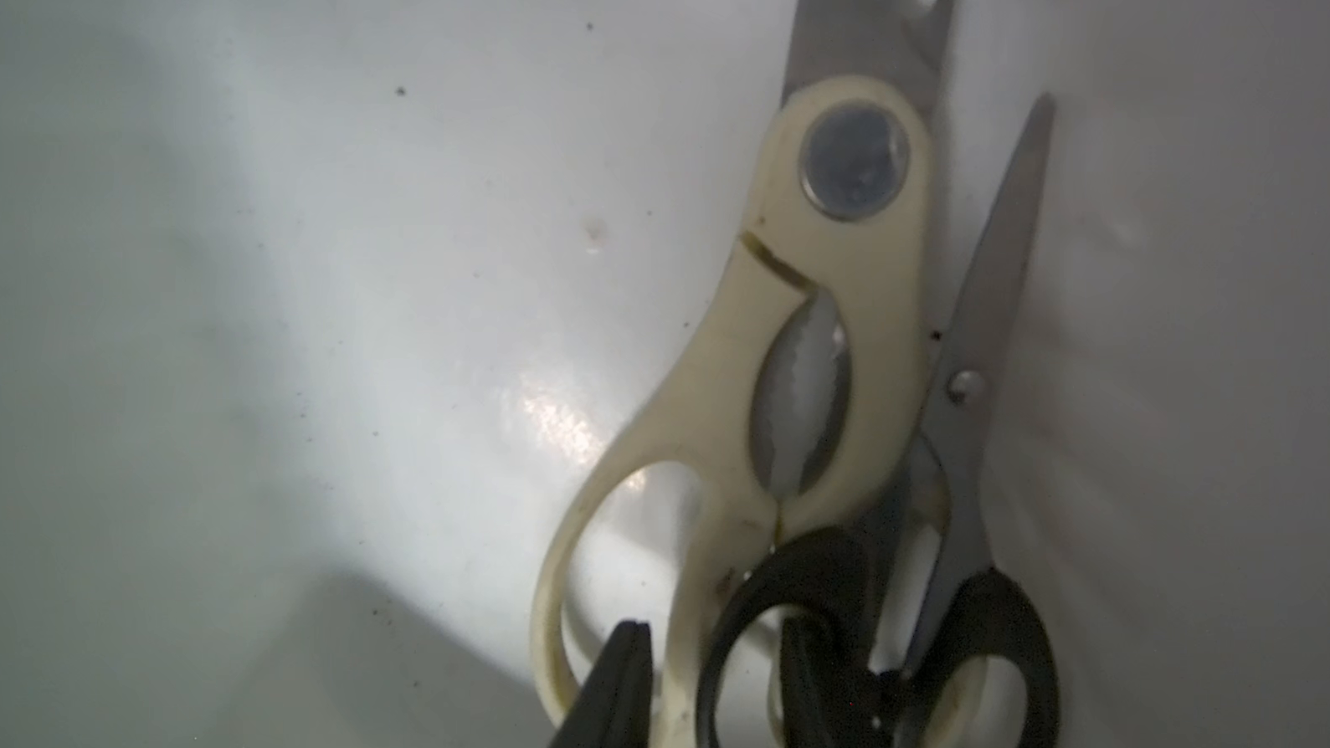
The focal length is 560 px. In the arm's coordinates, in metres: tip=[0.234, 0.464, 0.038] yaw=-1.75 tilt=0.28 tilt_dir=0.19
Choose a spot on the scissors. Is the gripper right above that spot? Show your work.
Scissors: at (827, 573)
Going straight down, the gripper lands at: (692, 644)
Offset right in the image ≈ 0.022 m
Offset up in the image ≈ 0.016 m
Image right, in the arm's axes = (cos(yaw), sin(yaw)) = (cos(-1.75), sin(-1.75)) = (-0.178, -0.984)
Image up, in the arm's axes = (-sin(yaw), cos(yaw)) = (0.984, -0.178)
Move = offset right * image right + offset up * image up = 0.022 * (-0.178, -0.984) + 0.016 * (0.984, -0.178) = (0.012, -0.024) m
New position = tip + move = (0.234, 0.464) + (0.012, -0.024) = (0.246, 0.440) m
Distance to move = sqrt(0.012^2 + (-0.024)^2) = 0.027 m
Lined up (within 0.02 m)? 0.027 >= 0.02, so no
